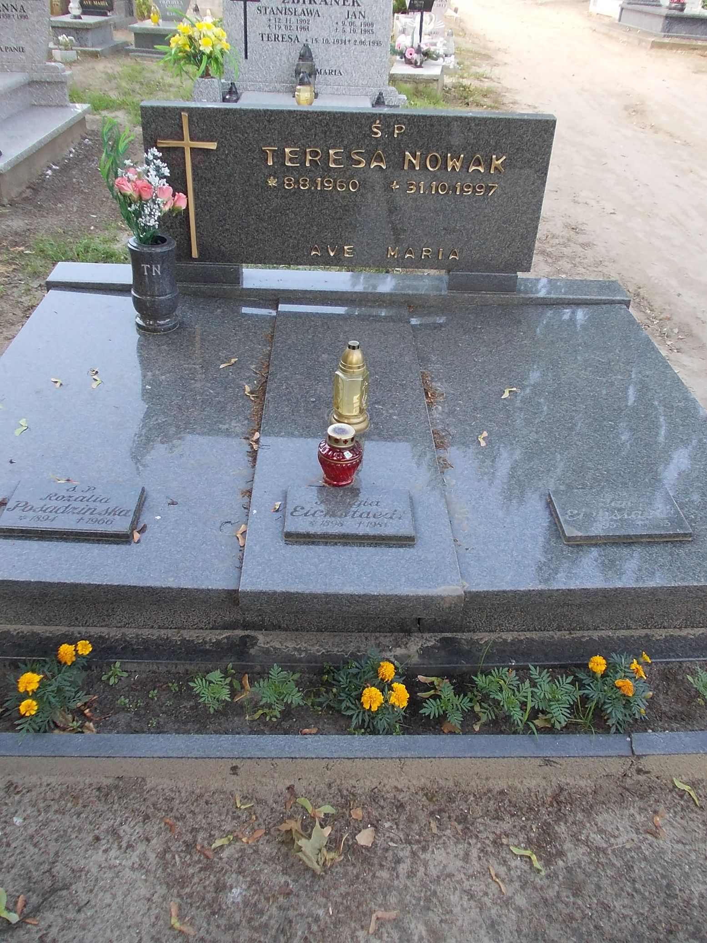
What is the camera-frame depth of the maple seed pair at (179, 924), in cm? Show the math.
Edges: (171, 901), (192, 935)
Real size parallel to the image plane: about 6.7 cm
Size in the image = sqrt((192 - 171)^2 + (935 - 901)^2) = 40 px
Focal length: about 760 px
Distance from the camera = focal length * real size / size in the image = 760 * 6.7 / 40 = 127.3 cm
